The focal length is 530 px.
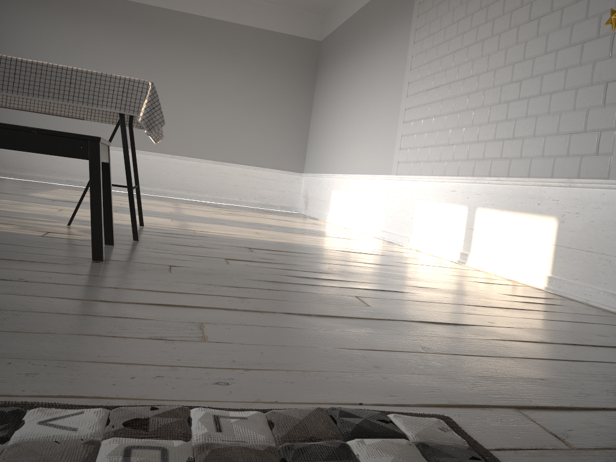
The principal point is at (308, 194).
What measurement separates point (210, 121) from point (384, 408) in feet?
23.2

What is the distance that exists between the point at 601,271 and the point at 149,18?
670 centimetres

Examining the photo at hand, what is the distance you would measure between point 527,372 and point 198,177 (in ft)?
22.2

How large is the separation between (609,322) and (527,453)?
1542 mm

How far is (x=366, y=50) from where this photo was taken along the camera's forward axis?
6075mm

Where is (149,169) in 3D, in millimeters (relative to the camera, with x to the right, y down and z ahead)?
(-2232, -348, 7495)

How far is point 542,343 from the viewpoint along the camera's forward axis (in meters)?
1.59

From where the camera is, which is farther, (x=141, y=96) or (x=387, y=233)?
(x=387, y=233)

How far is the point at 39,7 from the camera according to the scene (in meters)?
7.05

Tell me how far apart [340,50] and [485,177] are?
4.07 metres

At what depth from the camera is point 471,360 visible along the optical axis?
132 cm

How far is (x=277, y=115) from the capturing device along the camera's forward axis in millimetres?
7939

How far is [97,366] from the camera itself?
37.5 inches

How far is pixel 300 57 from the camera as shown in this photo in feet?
26.2

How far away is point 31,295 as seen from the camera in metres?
1.38

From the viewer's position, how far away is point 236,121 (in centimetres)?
779

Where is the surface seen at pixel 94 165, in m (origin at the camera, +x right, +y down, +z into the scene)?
(-0.79, -0.11, 1.97)

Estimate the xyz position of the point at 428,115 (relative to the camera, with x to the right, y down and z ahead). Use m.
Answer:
(0.98, -0.64, 4.35)

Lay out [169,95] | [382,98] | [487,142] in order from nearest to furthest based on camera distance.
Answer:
[487,142] < [382,98] < [169,95]

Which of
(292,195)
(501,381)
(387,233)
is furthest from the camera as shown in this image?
(292,195)

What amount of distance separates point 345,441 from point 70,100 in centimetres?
223

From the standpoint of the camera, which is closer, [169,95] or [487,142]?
[487,142]
